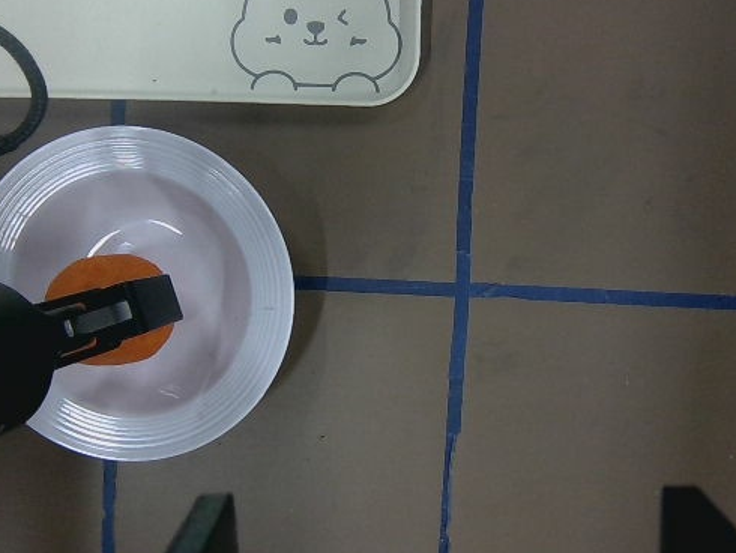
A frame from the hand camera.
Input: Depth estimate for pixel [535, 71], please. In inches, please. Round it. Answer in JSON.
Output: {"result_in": 18}
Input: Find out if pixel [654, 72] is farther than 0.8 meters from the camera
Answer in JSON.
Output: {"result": false}
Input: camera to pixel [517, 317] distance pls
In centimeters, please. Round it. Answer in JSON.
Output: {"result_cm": 48}
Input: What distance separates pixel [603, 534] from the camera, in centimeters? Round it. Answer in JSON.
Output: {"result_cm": 49}
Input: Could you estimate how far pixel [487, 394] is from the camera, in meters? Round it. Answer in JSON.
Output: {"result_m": 0.49}
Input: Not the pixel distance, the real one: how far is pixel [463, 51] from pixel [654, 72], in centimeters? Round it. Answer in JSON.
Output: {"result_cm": 13}
